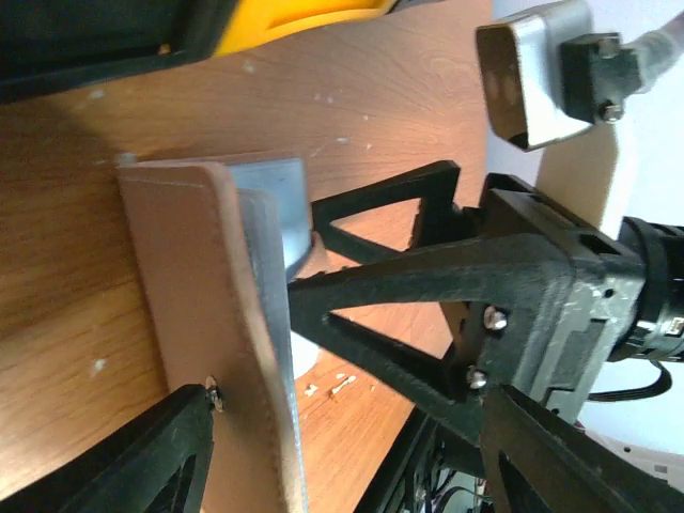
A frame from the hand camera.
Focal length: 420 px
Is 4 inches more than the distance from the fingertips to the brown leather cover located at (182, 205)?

yes

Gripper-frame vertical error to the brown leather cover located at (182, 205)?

1.7 inches up

